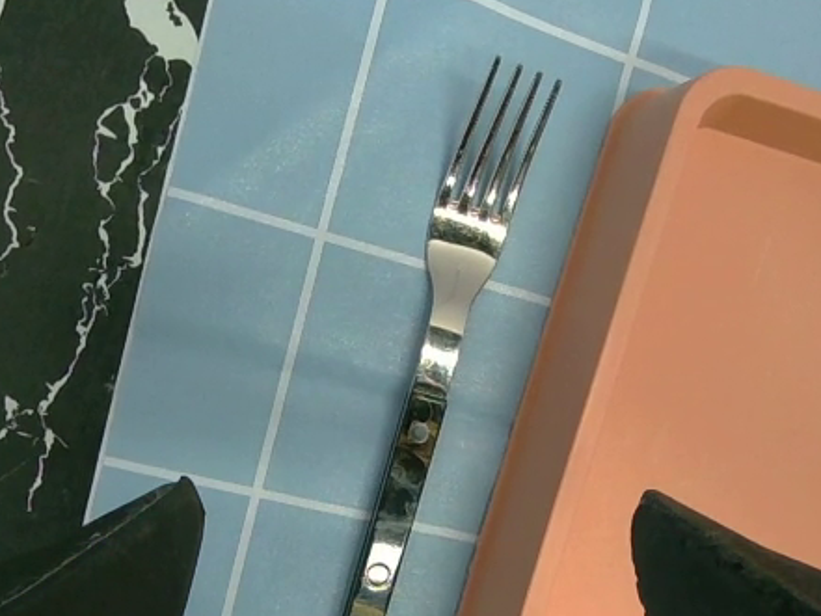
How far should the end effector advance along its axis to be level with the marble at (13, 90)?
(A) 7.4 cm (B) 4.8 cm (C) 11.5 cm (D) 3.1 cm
C
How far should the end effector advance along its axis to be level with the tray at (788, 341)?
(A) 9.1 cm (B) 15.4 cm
A
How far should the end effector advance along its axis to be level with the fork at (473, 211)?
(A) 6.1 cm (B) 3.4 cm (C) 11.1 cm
C
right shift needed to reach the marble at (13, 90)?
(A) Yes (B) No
B
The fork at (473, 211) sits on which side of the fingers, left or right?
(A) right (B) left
A
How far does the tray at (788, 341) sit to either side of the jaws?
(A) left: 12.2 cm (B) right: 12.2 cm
B
